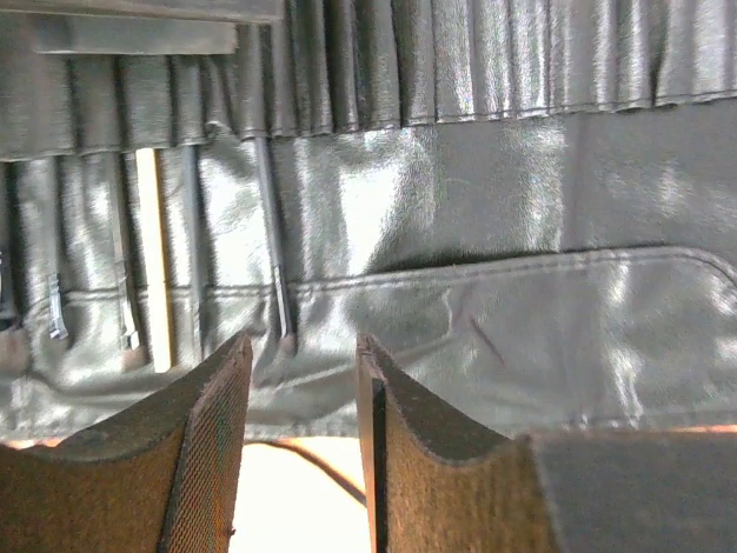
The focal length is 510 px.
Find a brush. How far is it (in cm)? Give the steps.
Location: (265, 171)
Edge pixels: (262, 137), (289, 354)
Span in the image = √((289 − 262)² + (354 − 137)²) = 219 px
True span ≈ 9.5 cm
Distance = focal length × true span ÷ span in the image = 510 × 9.5 ÷ 219 = 22.1 cm
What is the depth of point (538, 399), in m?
0.214
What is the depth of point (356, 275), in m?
0.218
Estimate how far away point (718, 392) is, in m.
0.207
